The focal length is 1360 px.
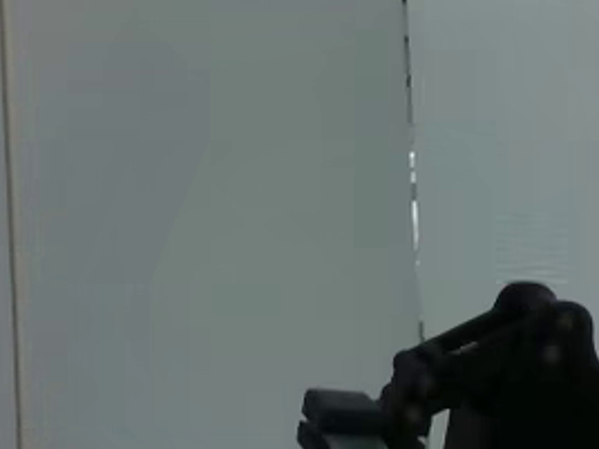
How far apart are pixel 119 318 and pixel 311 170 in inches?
8.48

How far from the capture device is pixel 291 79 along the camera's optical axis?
909 mm

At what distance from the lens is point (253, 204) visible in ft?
2.83

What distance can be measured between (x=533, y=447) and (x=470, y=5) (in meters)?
0.64

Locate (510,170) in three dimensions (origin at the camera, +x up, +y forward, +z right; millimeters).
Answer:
(38, 972, 147)

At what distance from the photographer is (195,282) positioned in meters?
0.81

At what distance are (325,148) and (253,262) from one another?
0.12 metres

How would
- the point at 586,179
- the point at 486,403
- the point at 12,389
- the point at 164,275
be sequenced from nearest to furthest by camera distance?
the point at 486,403 < the point at 12,389 < the point at 164,275 < the point at 586,179

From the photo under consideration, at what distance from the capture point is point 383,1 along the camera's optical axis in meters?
1.01

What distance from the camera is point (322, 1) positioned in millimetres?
945

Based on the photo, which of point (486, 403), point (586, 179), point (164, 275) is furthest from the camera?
point (586, 179)

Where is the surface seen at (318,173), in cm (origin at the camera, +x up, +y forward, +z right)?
(3.5, 92.3, 1.3)

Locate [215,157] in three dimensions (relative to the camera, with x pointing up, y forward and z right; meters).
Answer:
(0.041, 0.836, -0.051)

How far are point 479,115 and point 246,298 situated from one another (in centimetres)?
24.6

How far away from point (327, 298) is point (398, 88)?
0.19 meters

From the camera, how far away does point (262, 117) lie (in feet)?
2.89

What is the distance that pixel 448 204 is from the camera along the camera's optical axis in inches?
39.47

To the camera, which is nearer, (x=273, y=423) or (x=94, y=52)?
(x=94, y=52)

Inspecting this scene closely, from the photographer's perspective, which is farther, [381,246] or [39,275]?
[381,246]

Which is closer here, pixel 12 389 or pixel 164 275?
pixel 12 389

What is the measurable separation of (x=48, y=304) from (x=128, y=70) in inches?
6.00

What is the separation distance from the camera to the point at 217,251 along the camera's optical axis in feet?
2.72

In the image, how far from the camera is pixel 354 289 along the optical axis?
945 millimetres
